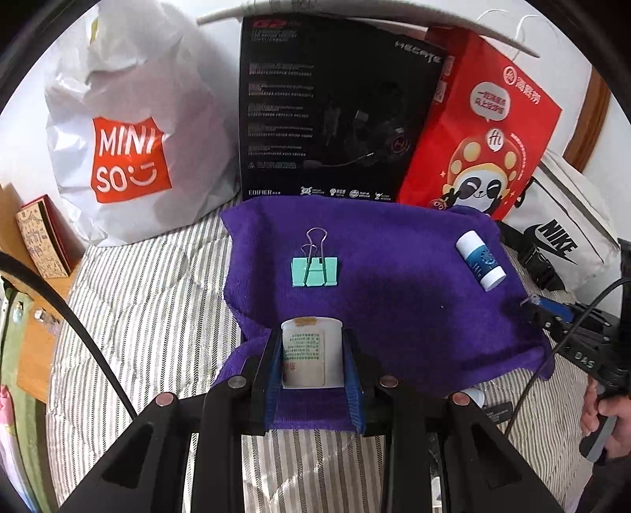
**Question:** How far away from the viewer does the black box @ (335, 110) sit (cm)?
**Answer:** Maybe 20.7 cm.

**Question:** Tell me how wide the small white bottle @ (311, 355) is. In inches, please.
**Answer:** 1.0 in

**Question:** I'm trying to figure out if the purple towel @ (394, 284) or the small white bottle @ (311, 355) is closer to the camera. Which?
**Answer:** The small white bottle, I think.

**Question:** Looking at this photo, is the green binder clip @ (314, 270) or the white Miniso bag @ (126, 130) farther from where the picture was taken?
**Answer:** Farther: the green binder clip

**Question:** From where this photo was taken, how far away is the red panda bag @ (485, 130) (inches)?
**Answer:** 8.0 in, roughly.

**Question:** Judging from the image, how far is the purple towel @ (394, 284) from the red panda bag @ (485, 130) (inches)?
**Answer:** Best guess: 9.2 in.

